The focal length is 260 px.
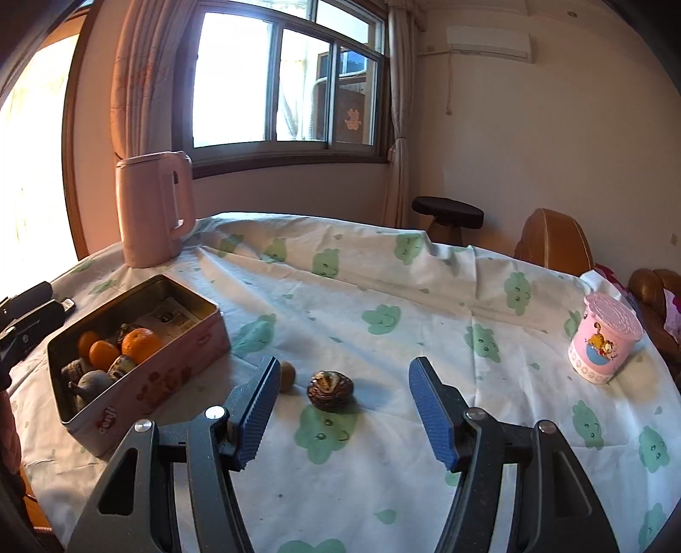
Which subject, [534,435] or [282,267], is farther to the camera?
[282,267]

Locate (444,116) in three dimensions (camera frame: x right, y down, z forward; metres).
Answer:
(0.933, -1.628, 1.875)

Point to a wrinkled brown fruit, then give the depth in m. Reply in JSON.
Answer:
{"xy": [330, 389], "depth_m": 0.193}

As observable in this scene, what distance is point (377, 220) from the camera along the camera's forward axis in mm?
2313

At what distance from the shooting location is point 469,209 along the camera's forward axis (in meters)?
1.828

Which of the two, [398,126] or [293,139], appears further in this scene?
[398,126]

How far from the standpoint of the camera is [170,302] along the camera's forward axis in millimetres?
297

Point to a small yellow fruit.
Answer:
(286, 377)

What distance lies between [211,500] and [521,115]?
8.440 feet

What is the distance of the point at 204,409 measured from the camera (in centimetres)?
18.2

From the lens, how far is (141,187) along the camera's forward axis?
1.104 ft

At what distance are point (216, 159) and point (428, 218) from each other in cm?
175.2

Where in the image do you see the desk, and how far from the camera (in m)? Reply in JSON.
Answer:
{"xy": [426, 306], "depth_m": 0.333}

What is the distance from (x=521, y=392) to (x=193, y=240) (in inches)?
23.53

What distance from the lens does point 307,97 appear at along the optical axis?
1393mm

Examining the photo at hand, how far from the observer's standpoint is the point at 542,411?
0.180 meters

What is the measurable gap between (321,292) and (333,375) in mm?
161

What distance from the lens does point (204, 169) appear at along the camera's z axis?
1029 millimetres

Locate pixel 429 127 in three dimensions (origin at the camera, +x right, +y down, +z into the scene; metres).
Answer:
(0.813, -1.563, 2.007)

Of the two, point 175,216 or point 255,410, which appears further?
point 175,216
